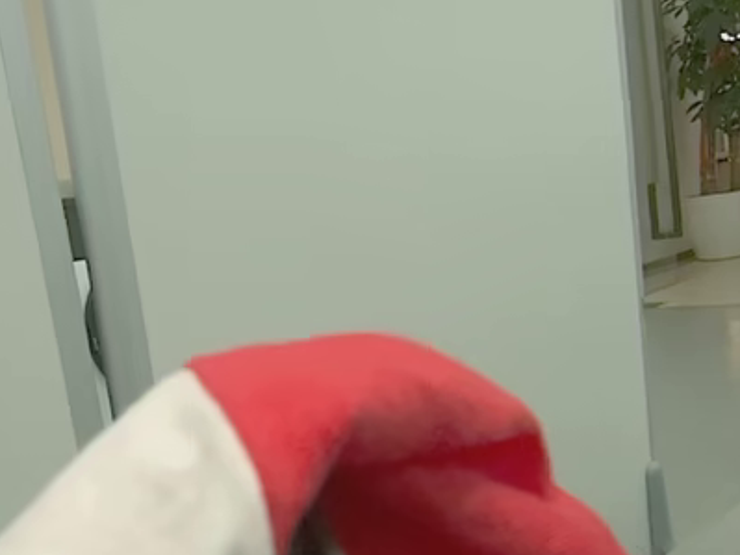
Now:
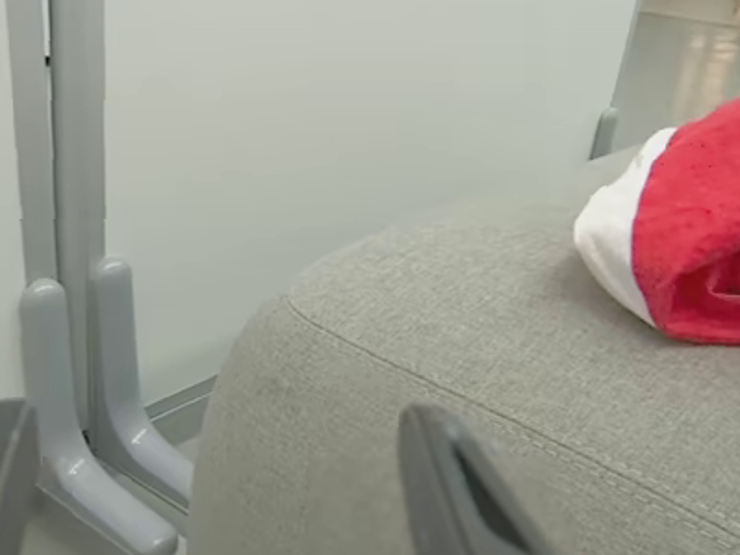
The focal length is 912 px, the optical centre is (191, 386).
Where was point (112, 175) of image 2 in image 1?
out of view
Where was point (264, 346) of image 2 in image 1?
out of view
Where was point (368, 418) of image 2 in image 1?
out of view
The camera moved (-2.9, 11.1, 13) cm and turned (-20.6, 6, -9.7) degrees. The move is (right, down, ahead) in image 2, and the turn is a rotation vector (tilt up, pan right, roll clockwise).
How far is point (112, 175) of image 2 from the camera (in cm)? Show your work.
Same point in image 1: out of view, so can't triangulate
Estimated depth ≈ 71.5 cm
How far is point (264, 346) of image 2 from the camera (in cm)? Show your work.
Same point in image 1: out of view, so can't triangulate
Estimated depth ≈ 48.8 cm
